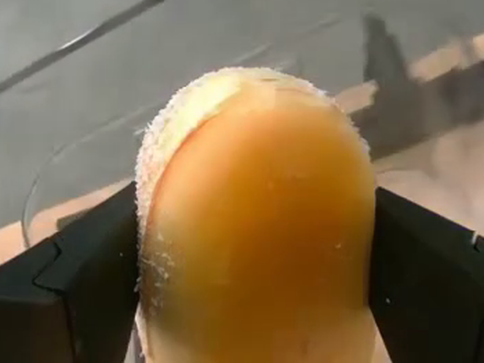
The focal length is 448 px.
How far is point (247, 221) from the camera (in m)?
0.077
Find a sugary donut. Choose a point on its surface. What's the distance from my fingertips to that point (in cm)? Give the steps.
Where the fingertips would meet: at (252, 196), depth: about 11.0 cm
Sugary donut: at (253, 210), depth: about 7.7 cm
Forward = object depth - fingertip depth = 7.7 - 11.0 = -3.3 cm
Right of the fingertips: about -0.3 cm
Down from the fingertips: about -0.3 cm
Total distance = sqrt(forward^2 + right^2 + down^2) = sqrt((-3.3)^2 + (-0.3)^2 + (-0.3)^2) = 3.3 cm
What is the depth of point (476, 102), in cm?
21.1
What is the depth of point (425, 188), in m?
0.209
